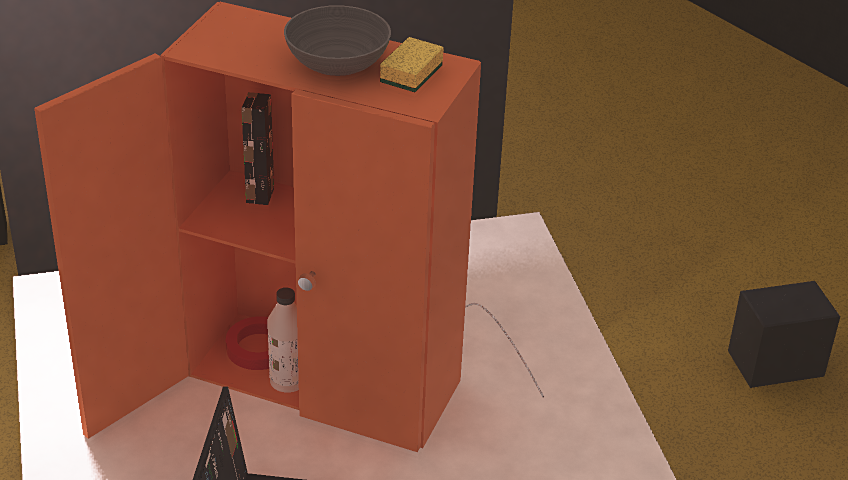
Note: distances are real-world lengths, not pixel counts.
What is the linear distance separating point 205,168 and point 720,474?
5.513ft

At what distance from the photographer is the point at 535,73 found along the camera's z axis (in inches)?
194.72

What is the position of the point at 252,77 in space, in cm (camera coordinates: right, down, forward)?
(-24.5, -23.2, 213.0)

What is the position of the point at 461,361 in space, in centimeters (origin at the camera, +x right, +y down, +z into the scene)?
(6.4, 20.7, 254.1)

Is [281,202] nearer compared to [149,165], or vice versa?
[149,165]

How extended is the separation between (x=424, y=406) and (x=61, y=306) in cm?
73.8

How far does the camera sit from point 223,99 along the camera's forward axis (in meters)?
2.397

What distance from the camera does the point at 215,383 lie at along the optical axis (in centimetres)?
254.0

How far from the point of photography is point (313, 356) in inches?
94.07

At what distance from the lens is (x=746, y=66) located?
5.027m

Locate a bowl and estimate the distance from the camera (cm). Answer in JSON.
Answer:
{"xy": [337, 39], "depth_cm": 220.1}

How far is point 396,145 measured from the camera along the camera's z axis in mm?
2083

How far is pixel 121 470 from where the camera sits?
237.8 centimetres

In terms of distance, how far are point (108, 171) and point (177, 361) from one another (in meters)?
0.445

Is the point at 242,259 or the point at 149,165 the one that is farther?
the point at 242,259

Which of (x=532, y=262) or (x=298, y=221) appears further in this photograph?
(x=532, y=262)

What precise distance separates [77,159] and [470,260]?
3.036 feet

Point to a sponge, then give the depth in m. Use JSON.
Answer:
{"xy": [411, 64], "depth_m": 2.112}

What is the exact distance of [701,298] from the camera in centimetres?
404.3
